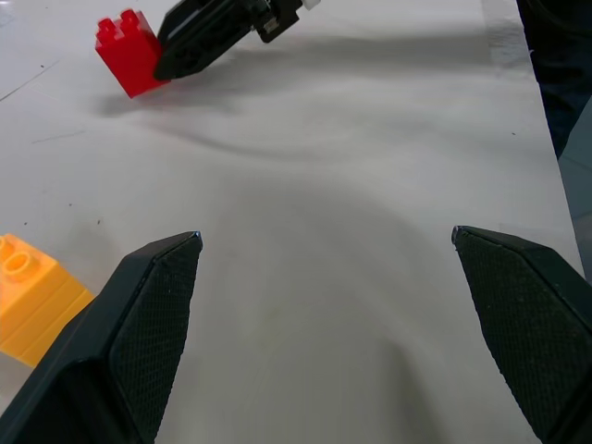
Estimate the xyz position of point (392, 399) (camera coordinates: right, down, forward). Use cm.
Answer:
(3.4, 6.1, 12.6)

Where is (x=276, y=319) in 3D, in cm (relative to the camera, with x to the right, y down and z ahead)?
(-0.8, 3.9, 14.7)

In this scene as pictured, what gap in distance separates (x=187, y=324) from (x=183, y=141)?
0.549 feet

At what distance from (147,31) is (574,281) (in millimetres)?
261

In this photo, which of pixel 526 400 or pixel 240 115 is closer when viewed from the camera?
pixel 526 400

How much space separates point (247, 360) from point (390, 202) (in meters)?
0.103

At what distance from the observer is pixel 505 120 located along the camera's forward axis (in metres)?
0.223

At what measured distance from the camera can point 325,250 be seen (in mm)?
168

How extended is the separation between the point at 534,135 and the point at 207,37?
208 mm

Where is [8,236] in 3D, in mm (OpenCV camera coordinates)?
(-106, 5, 133)

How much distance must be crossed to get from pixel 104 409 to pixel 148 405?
1.0 cm

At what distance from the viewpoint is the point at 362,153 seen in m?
0.211

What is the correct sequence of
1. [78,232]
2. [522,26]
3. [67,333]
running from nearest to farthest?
[67,333], [78,232], [522,26]

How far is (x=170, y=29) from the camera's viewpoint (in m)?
0.240

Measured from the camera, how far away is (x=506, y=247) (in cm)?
7.9

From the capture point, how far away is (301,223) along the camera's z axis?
0.593 feet

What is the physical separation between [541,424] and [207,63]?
255 mm

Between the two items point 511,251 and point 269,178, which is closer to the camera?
point 511,251

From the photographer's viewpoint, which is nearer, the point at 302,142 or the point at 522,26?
the point at 302,142

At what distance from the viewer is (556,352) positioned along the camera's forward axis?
0.063 meters

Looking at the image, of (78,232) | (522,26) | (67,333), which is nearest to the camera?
(67,333)

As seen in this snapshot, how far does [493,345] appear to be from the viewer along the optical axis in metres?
0.082

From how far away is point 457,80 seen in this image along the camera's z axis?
255 millimetres
